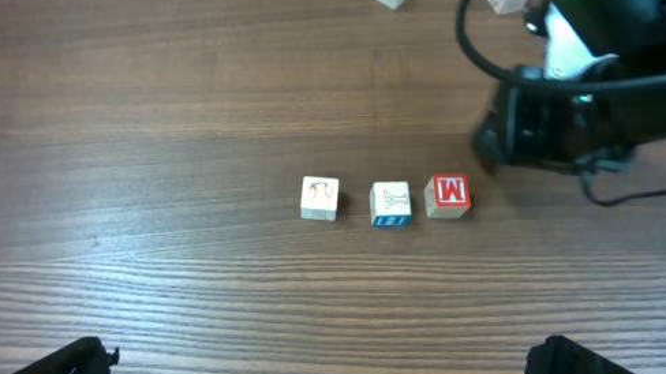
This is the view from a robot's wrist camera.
Relative to the gripper, how far over to the left or right is the red-faced cube?
[a] 10.4 centimeters right [b] 10.4 centimeters left
Answer: a
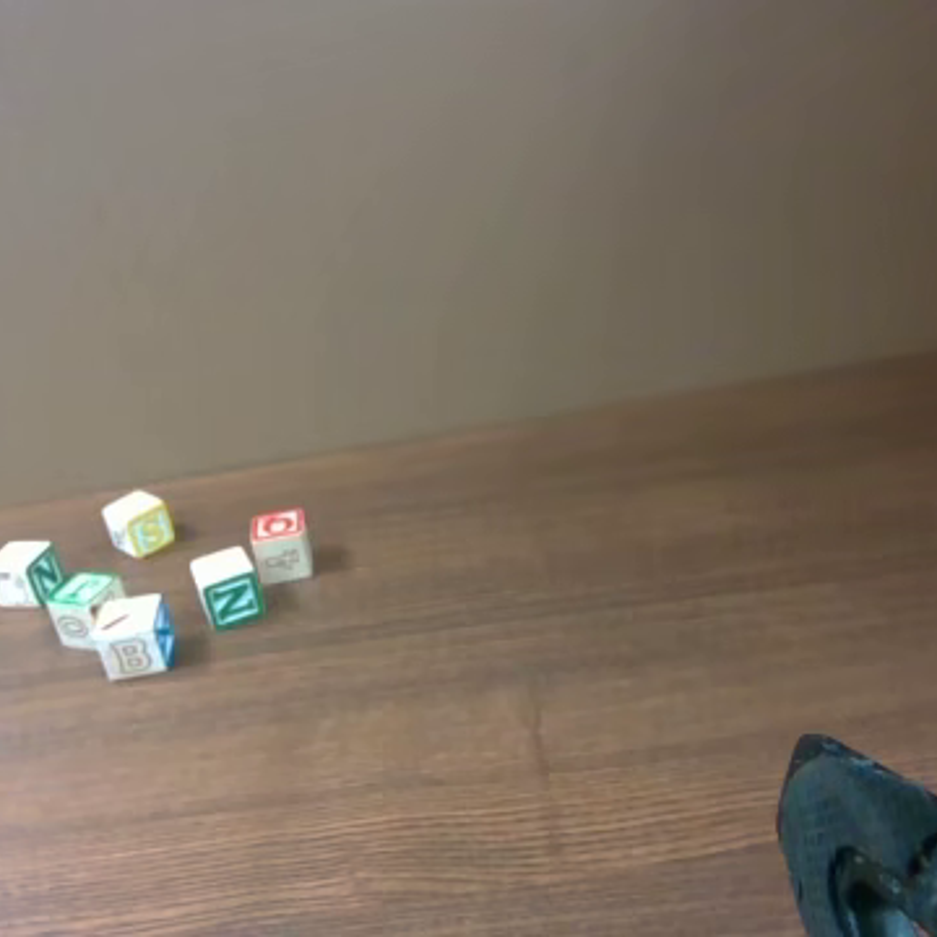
Relative to the gripper, how far over to the left or right is the red-faced cube near (x=282, y=545)?
[a] 5.4 centimeters left [b] 5.4 centimeters right
Answer: a
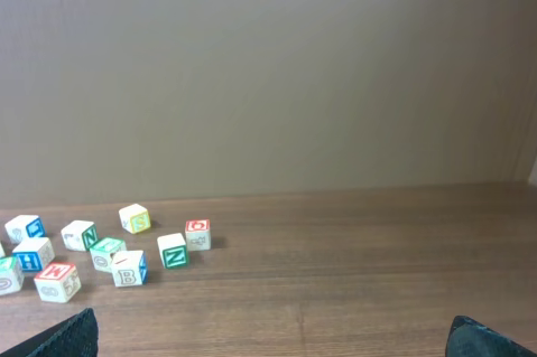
Relative to the gripper, how far over to the left or right is the red-faced cube near (x=57, y=283)?
[a] 22.8 centimeters left [b] 22.8 centimeters right
Answer: a
